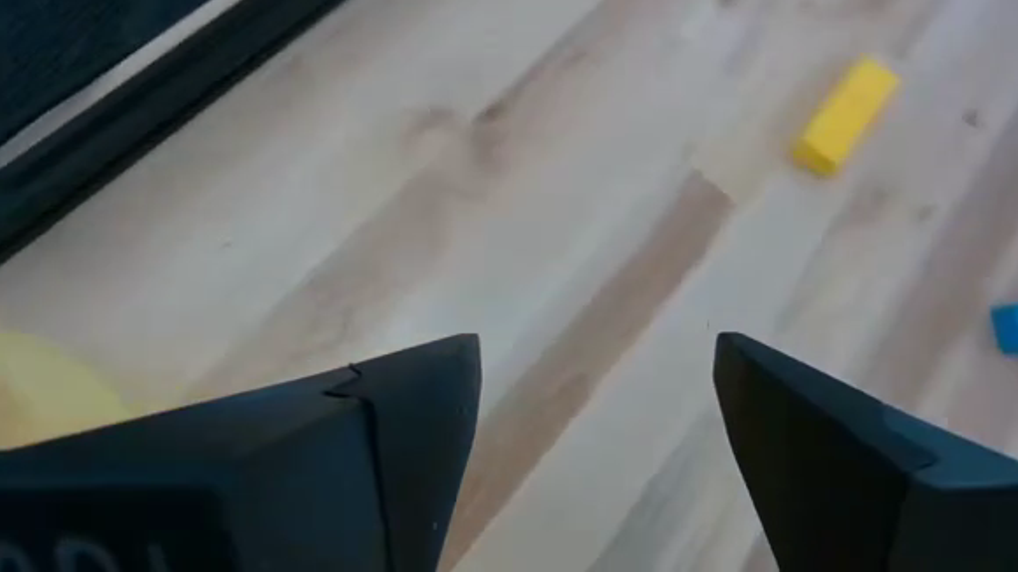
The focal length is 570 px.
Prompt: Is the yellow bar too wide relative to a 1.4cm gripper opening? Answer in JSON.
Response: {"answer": true}

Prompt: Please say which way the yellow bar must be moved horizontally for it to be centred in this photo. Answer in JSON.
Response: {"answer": "left"}

